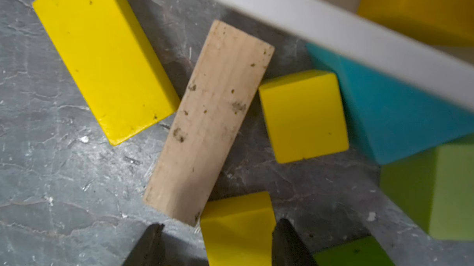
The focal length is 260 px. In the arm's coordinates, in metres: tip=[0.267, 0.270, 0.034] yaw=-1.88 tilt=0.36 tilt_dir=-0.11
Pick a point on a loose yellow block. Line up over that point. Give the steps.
Loose yellow block: at (237, 250)
Where the gripper would land: (218, 225)
Offset right in the picture ≈ 0.008 m
Offset up in the picture ≈ -0.010 m
Picture right, in the arm's axes = (cos(yaw), sin(yaw)) = (cos(-1.88), sin(-1.88)) = (-0.304, -0.953)
Picture up, in the arm's axes = (-sin(yaw), cos(yaw)) = (0.953, -0.304)
Move = offset right × picture right + offset up × picture up = 0.008 × (-0.304, -0.953) + (-0.010) × (0.953, -0.304) = (-0.012, -0.005) m
Goal = tip + move = (0.267, 0.270) + (-0.012, -0.005) = (0.255, 0.265) m
Length of the move = √((-0.012)² + (-0.005)²) = 0.013 m
Lined up to begin with (within 0.02 m)? 0.013 < 0.02, so yes
